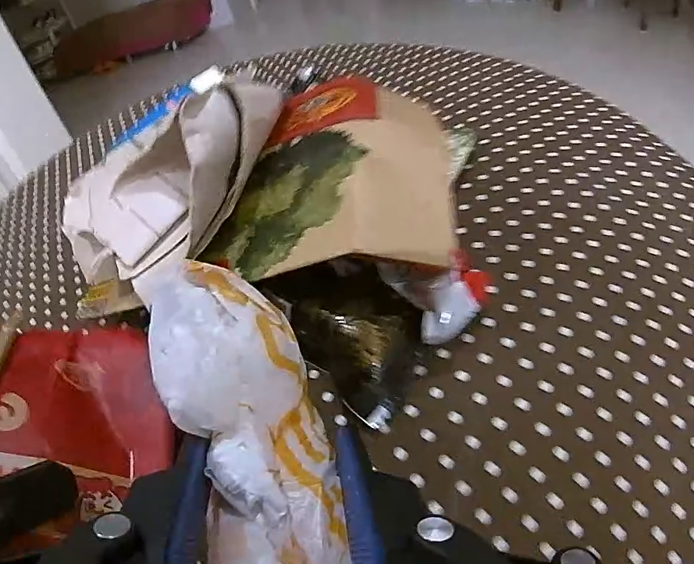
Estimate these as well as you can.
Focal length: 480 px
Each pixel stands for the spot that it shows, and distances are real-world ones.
how far away is the spot at (x=533, y=15) from the spot at (x=201, y=61)
=> Around 220.2 cm.
From this vantage point, how far off is the spot at (x=290, y=29)?
=> 298.9 cm or so.
How far into the scene is the spot at (x=573, y=358), counting from the camera?
=> Maybe 20.3 cm.
The spot at (x=533, y=15) is how far from the camera?
=> I'd estimate 256.3 cm.
